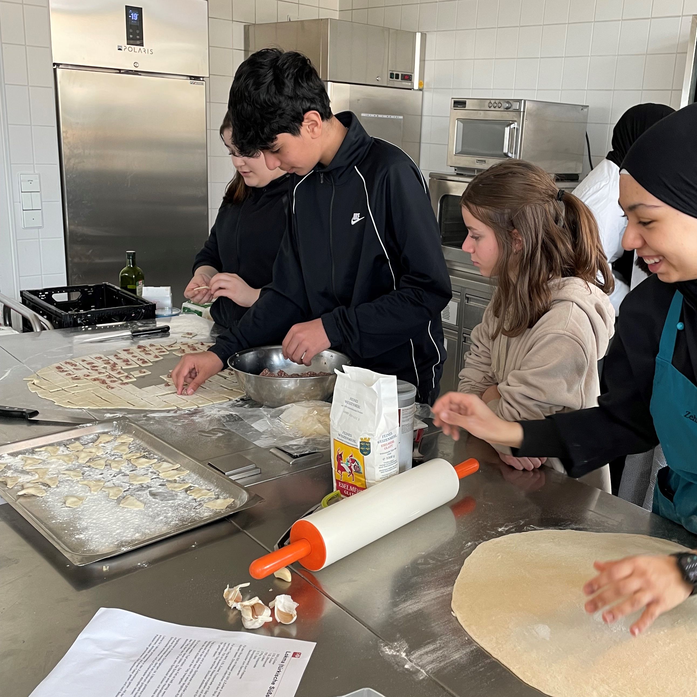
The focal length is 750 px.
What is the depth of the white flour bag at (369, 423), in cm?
122.0
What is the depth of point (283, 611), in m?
0.972
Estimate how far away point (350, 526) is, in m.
1.128
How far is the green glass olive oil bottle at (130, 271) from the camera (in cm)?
293.8
